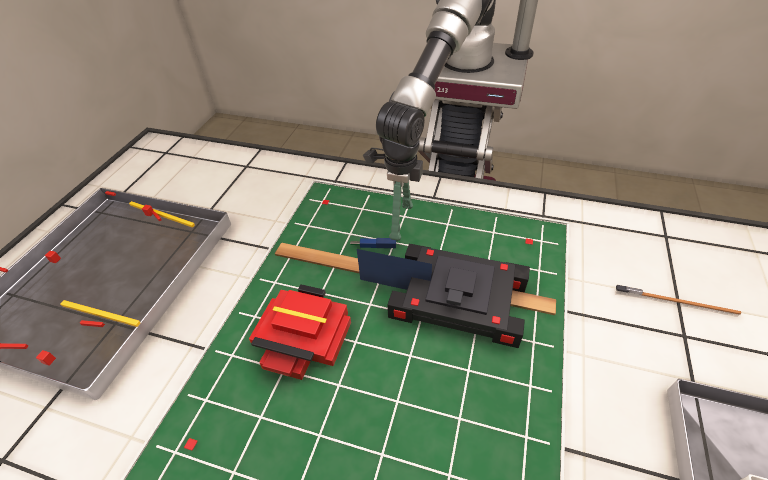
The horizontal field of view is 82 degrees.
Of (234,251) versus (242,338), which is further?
(234,251)

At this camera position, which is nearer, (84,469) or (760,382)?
(84,469)

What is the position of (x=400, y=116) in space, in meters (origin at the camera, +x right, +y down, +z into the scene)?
(0.031, -0.232, 0.825)

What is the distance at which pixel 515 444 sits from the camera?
0.783 metres

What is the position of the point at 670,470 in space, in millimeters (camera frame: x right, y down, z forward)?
(488, 393, 750)

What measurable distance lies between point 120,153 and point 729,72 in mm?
2590

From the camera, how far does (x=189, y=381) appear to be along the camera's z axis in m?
0.888

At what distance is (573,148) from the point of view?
99.92 inches

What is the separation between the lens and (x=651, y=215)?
1174 millimetres

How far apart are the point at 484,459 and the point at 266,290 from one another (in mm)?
591

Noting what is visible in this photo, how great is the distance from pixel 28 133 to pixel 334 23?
5.118 ft

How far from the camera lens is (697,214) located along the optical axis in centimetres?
115.6

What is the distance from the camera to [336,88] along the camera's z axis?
2.713m

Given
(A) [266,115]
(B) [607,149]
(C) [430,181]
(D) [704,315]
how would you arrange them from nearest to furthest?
1. (D) [704,315]
2. (C) [430,181]
3. (B) [607,149]
4. (A) [266,115]

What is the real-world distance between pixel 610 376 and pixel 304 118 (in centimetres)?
254.2

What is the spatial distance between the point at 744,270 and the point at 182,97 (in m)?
2.928

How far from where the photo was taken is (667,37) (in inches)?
79.37

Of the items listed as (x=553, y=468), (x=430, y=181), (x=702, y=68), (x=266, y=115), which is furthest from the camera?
(x=266, y=115)

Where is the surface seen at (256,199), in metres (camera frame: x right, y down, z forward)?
(-0.370, -0.118, 1.277)

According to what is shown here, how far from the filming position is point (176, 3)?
260.3cm

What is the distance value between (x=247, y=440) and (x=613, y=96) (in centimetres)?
232.9

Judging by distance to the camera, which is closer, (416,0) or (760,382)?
(760,382)

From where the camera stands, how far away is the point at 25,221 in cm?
199.4
